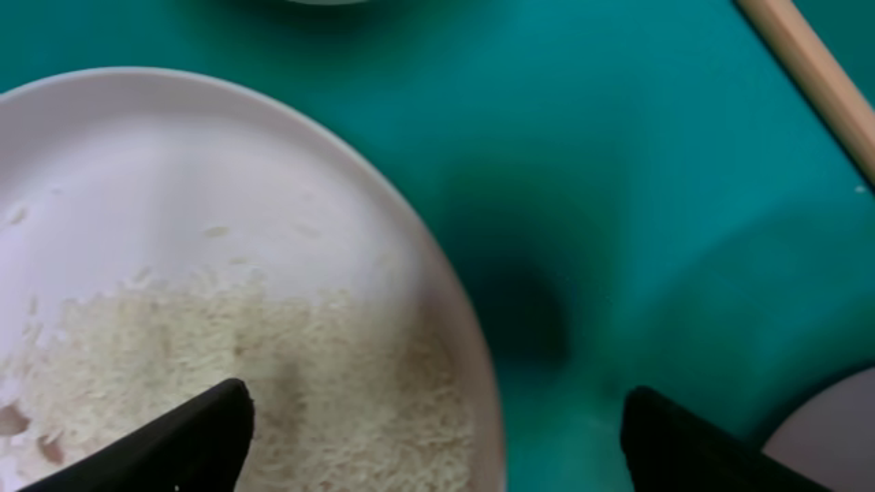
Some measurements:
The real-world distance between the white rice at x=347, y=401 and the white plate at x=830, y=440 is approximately 11.6 cm.
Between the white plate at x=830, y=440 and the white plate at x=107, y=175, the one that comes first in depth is the white plate at x=830, y=440.
